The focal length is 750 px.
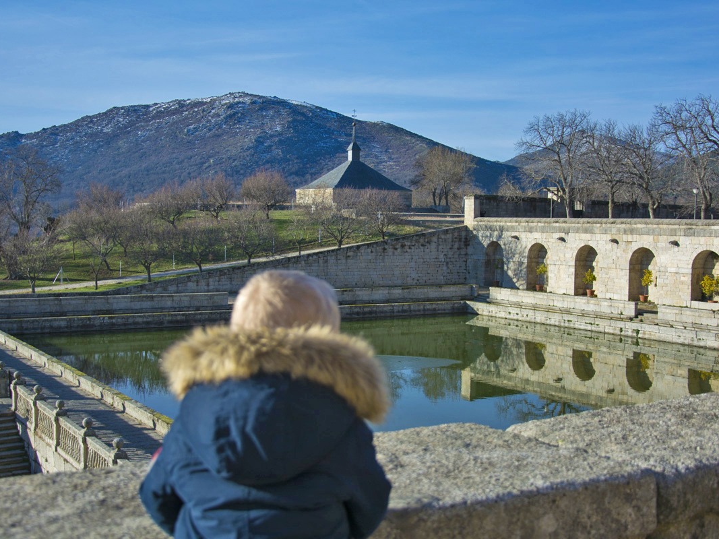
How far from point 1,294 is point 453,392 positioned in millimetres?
20378

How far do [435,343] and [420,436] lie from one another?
23.1m

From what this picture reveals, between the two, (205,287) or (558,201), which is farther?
(558,201)

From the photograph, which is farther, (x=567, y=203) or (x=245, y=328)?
(x=567, y=203)

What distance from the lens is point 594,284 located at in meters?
30.9

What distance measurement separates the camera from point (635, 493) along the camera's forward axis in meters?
2.56

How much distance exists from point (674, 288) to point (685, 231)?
2.12 metres

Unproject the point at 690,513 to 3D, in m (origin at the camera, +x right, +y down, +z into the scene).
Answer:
(1.18, 0.87, 2.67)

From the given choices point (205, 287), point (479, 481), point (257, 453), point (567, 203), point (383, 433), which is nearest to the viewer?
point (257, 453)

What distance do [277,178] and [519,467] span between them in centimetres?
6018

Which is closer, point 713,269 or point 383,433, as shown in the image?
point 383,433

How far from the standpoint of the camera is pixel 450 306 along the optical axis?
31412 millimetres

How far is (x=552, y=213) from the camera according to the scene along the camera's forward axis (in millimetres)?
41227

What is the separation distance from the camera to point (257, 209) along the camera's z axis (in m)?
52.4

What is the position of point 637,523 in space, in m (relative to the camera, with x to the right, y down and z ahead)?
(0.96, 0.87, 2.57)

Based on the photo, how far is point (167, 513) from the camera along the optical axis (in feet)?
6.81

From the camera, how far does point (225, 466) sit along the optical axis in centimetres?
186

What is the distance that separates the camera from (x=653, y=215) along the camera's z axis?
37680mm

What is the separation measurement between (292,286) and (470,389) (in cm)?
1839

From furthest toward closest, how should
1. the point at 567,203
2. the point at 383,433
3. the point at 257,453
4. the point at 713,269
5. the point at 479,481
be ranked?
the point at 567,203 → the point at 713,269 → the point at 383,433 → the point at 479,481 → the point at 257,453

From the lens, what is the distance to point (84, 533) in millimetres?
2171

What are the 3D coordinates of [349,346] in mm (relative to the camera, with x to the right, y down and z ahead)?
(-27, 204, 1988)

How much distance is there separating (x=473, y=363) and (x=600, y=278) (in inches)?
375
